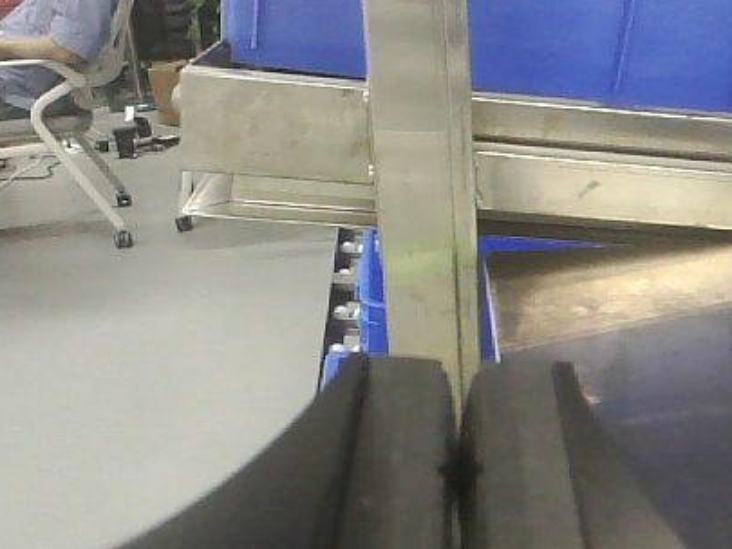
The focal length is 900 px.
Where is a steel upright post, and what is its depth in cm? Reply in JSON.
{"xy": [412, 85], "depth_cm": 54.4}
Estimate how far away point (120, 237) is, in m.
2.917
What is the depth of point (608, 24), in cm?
70.0
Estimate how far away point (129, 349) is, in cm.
219.1
